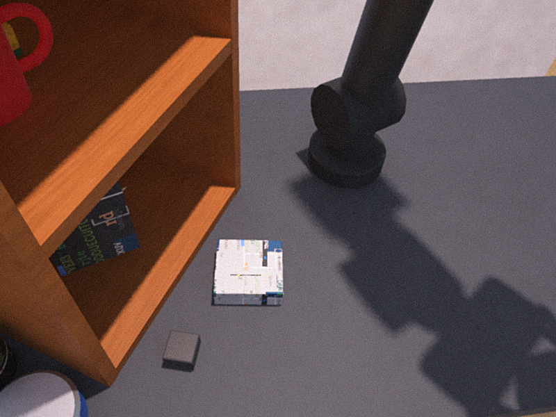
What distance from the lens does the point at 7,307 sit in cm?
40.4

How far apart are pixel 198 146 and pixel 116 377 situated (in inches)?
11.35

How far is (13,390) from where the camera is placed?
0.441 metres

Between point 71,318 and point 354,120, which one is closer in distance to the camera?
point 71,318

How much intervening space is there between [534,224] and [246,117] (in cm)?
44.7

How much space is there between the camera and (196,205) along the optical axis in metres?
0.614

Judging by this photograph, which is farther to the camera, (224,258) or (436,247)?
(436,247)

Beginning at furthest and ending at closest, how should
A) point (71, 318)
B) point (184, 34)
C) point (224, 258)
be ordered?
point (224, 258) > point (184, 34) > point (71, 318)

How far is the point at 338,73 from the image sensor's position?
1062 mm

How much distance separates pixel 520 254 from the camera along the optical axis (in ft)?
2.008

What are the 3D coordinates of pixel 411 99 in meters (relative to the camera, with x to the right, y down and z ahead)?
(0.227, -0.186, 0.801)

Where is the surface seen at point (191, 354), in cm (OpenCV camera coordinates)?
(-8.9, 15.0, 48.5)

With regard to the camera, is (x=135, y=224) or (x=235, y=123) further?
(x=135, y=224)

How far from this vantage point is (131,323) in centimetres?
50.9

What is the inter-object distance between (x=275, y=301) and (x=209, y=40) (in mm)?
291

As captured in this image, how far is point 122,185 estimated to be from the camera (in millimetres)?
629

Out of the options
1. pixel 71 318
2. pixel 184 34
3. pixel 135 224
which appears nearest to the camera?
pixel 71 318

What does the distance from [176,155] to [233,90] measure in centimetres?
16.4

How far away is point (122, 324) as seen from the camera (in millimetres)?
508

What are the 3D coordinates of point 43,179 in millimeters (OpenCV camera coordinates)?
(-169, -21, 338)

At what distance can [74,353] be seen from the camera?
1.412 feet

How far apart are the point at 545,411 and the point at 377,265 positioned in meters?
0.236

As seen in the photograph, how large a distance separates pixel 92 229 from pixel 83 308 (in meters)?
0.089
